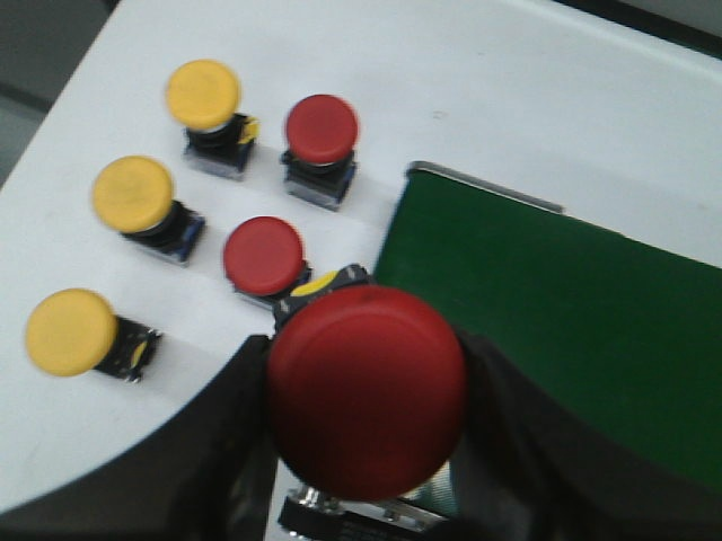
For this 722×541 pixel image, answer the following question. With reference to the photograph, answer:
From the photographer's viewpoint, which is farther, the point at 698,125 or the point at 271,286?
the point at 698,125

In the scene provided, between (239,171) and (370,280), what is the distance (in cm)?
17.3

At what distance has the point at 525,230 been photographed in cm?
27.5

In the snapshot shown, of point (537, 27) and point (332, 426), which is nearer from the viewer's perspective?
point (332, 426)

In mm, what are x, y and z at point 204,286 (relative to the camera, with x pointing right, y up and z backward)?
(-93, -24, -327)

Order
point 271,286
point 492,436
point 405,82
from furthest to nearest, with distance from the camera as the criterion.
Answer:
point 405,82, point 271,286, point 492,436

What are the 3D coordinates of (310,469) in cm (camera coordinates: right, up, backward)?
(-1.0, -4.2, -10.3)

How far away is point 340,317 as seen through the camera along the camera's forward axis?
10.4 centimetres

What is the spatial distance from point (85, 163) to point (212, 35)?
119mm

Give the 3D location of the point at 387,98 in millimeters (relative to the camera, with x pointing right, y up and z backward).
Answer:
(17, 98, -370)

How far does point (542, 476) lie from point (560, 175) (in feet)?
1.031

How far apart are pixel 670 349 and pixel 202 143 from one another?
26.0 centimetres

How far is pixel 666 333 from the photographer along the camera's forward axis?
0.869 feet

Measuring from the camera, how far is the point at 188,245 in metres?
0.314

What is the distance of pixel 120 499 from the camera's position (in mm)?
63

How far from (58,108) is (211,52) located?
103mm

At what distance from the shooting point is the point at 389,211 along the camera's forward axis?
13.67 inches

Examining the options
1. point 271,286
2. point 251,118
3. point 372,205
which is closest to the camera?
point 271,286

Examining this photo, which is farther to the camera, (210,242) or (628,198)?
(628,198)

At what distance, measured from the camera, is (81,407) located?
0.306 meters

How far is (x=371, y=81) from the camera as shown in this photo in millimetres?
373

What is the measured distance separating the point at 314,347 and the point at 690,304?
23.6 centimetres

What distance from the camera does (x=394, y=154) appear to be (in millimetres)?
358
